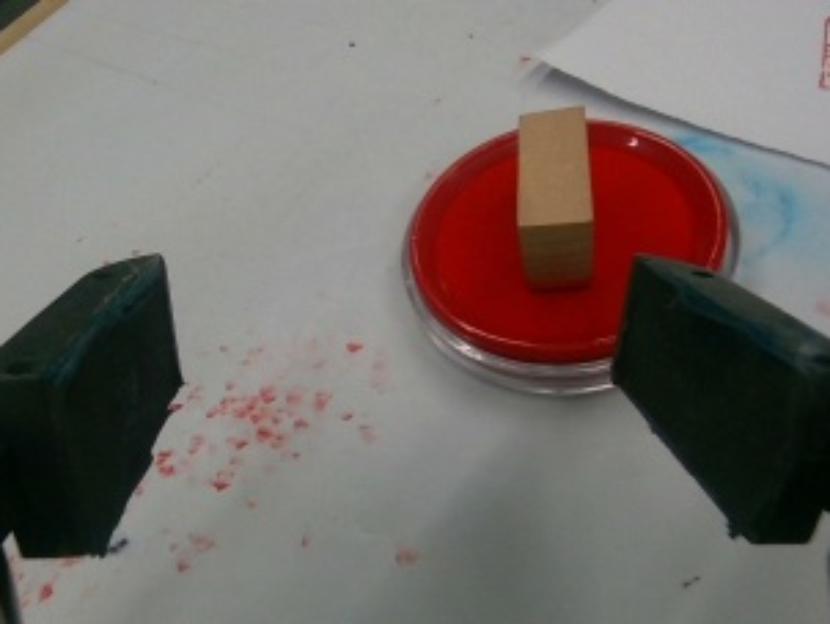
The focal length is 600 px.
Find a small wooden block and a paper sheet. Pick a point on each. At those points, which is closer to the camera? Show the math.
Small wooden block: pixel (553, 213), depth ≈ 12.2 cm
Paper sheet: pixel (812, 78), depth ≈ 16.6 cm
Compare the depths: 12.2 < 16.6
Closer to the camera: small wooden block
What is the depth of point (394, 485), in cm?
13.9
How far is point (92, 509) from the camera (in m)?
0.076
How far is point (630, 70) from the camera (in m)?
0.186
